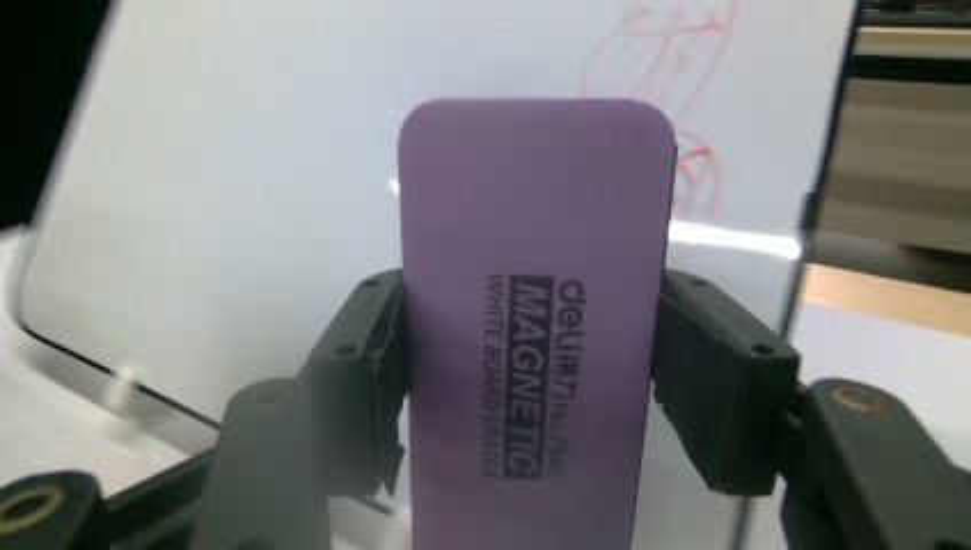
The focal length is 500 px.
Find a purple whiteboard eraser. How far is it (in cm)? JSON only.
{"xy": [537, 177], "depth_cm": 8.3}
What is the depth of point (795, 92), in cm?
16.6
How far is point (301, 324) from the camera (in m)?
0.213
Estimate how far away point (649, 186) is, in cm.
8.2
